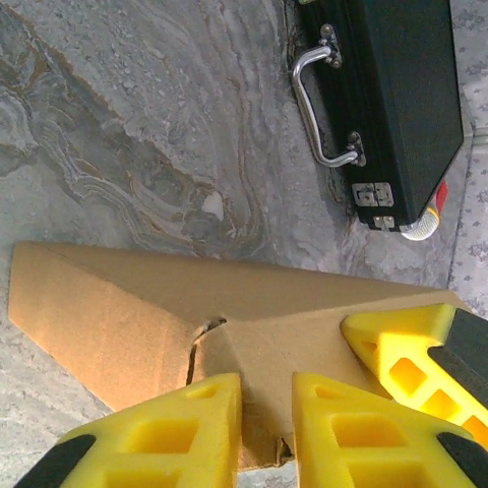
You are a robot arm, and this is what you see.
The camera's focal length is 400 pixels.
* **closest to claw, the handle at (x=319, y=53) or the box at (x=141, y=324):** The box
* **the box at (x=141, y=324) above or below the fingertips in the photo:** Above
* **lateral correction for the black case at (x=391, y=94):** Right: 11.2 cm
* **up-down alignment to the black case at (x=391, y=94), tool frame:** Up: 4.1 cm
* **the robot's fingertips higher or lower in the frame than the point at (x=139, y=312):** Lower
